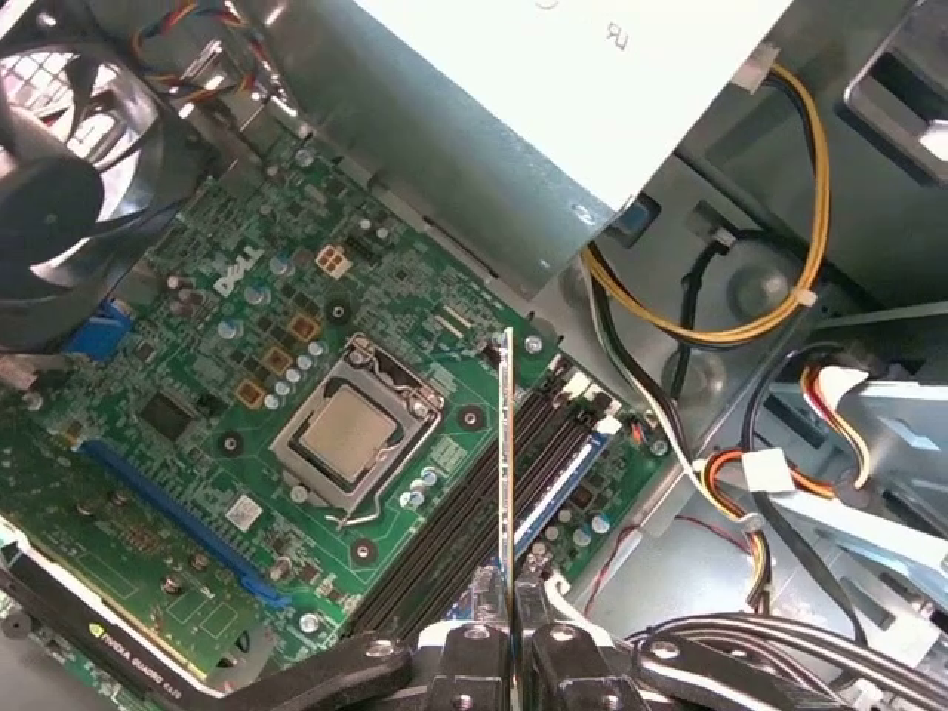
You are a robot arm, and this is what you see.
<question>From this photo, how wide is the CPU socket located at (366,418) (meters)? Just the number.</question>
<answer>0.051</answer>
